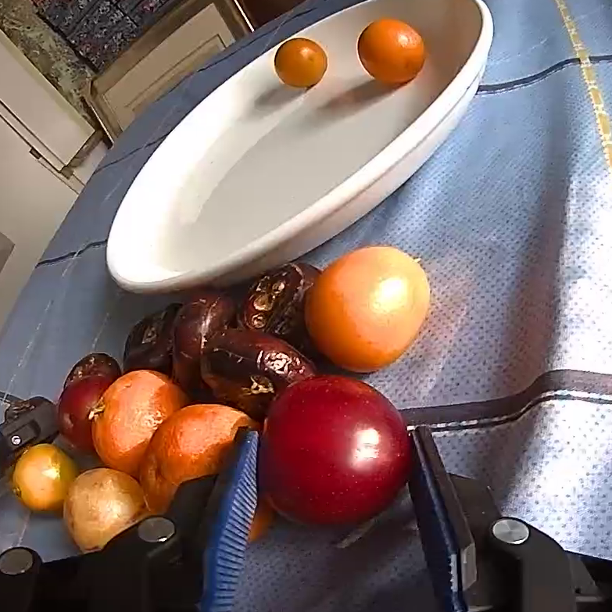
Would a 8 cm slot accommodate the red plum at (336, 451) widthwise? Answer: Yes
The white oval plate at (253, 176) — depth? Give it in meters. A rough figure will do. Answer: The camera is 0.28 m from the white oval plate at (253, 176).
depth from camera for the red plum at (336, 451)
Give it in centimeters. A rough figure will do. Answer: That's 11 cm.
